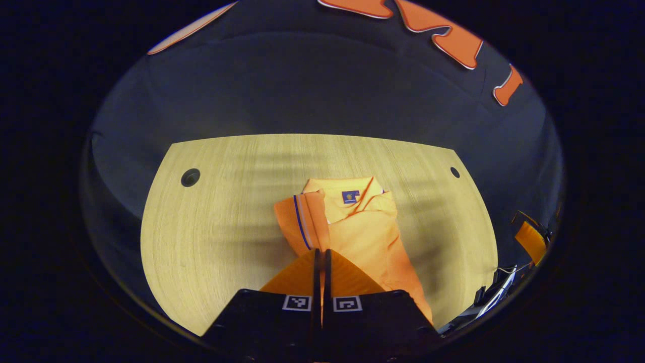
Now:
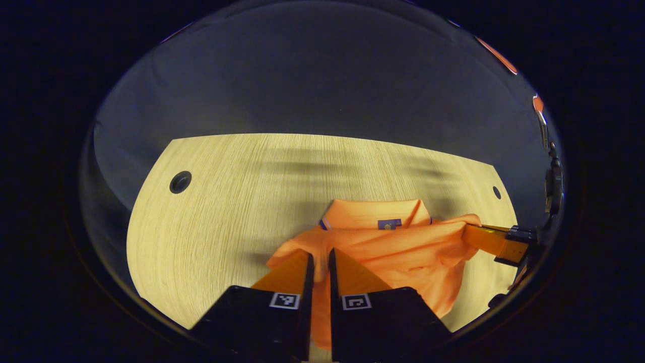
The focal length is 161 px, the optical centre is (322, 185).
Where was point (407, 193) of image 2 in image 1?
[373, 173]
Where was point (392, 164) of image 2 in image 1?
[359, 152]
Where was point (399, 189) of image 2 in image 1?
[366, 170]
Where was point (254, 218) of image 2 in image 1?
[257, 198]
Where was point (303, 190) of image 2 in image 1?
[292, 175]
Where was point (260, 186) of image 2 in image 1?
[259, 174]
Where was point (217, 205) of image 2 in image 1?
[226, 192]
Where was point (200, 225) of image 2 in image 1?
[213, 210]
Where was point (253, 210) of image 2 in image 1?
[256, 193]
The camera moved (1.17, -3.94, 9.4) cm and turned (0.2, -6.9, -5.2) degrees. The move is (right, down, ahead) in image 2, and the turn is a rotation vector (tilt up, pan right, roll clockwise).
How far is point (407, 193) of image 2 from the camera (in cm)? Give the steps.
Match in image 1: (373, 173)
Lens distortion: too large to triangulate
Depth by eye ≈ 30.1 cm
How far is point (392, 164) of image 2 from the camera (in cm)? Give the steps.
Match in image 1: (359, 152)
Lens distortion: small
With the camera's turn undone = (359, 152) rotated by (-0.2, 6.9, 5.2) degrees = (383, 156)
Disparity in x = 383 − 392 = -9 px, too small to triangulate
Depth by eye ≈ 33.3 cm
